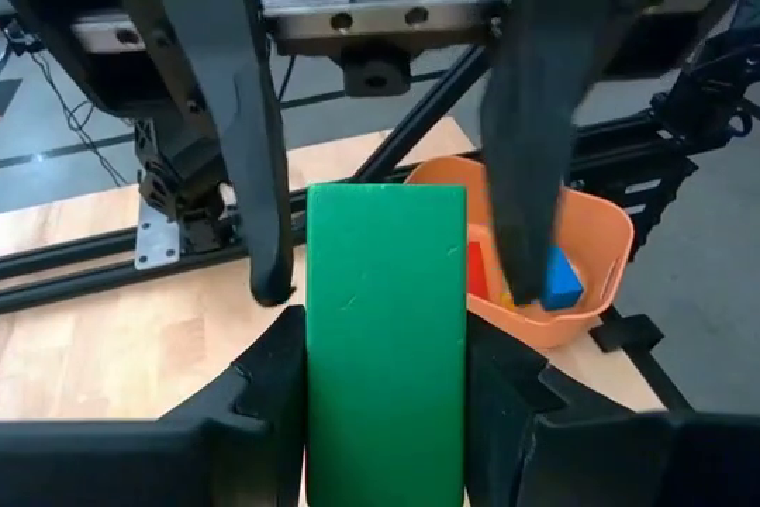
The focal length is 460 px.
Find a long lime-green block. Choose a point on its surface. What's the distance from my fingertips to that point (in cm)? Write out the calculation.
Where the fingertips would meet: at (368, 337), depth ~ 11.0 cm
Long lime-green block: at (386, 230), depth ~ 8.6 cm
Forward = object depth - fingertip depth = 8.6 - 11.0 = -2.4 cm
Right of the fingertips ~ 0.1 cm
Down from the fingertips ~ -2.4 cm
Total distance = sqrt(forward**2 + right**2 + down**2) = sqrt((-2.4)**2 + 0.1**2 + (-2.4)**2) = 3.4 cm
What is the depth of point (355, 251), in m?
0.09
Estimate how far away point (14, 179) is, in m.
2.09
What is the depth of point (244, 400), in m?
0.06
